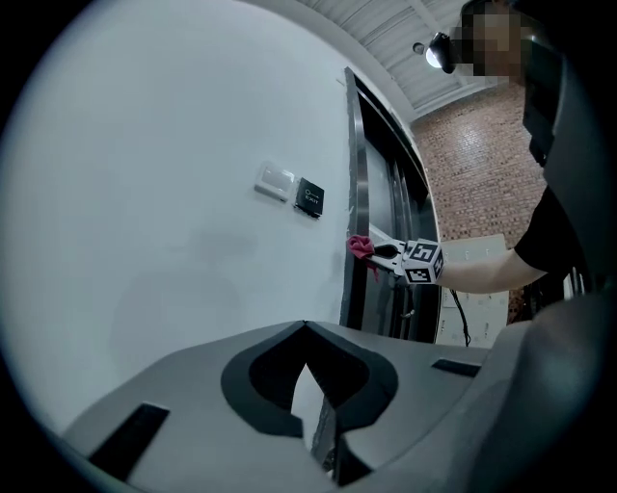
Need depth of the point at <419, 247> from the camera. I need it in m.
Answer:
About 0.282 metres from the camera.
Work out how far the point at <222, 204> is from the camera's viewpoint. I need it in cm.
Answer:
It's 25.2 centimetres away.
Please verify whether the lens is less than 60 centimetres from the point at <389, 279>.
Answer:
no
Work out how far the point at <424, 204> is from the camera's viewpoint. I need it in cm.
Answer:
It's about 180.4 centimetres away.
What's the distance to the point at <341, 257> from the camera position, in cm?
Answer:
That's 41.5 centimetres.
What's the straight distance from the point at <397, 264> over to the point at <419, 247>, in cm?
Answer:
Estimated: 6.5 centimetres.
